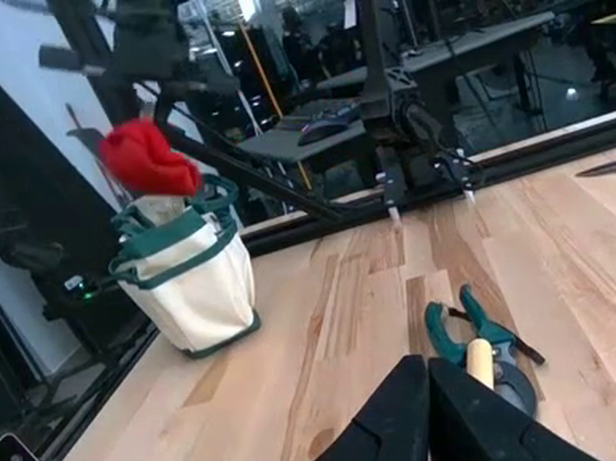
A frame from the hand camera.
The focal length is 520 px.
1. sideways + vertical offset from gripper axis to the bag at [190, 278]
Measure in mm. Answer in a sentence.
Aligning the claw with the bag at [190, 278] in the gripper's frame takes 199 millimeters to the left and 113 millimeters down.
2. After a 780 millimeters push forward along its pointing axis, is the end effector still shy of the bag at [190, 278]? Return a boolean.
false
